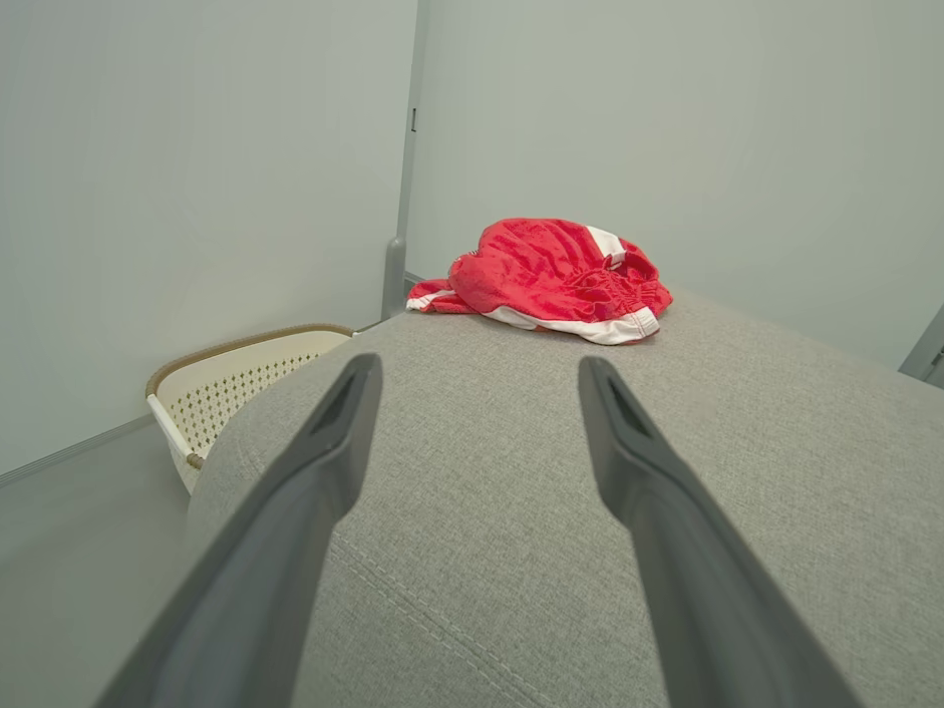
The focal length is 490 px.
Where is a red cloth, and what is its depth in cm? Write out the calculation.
Pixel: (555, 274)
Endpoints: (457, 259), (672, 298)
Span in the image = sqrt((672 - 457)^2 + (298 - 259)^2) = 219 px
True span: about 20.8 cm
Distance = focal length * true span / span in the image = 490 * 20.8 / 219 = 46.5 cm
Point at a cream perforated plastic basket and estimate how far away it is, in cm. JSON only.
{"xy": [203, 384], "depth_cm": 67.7}
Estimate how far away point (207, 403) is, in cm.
68.6
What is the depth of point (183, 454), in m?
0.478
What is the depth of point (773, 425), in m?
0.336
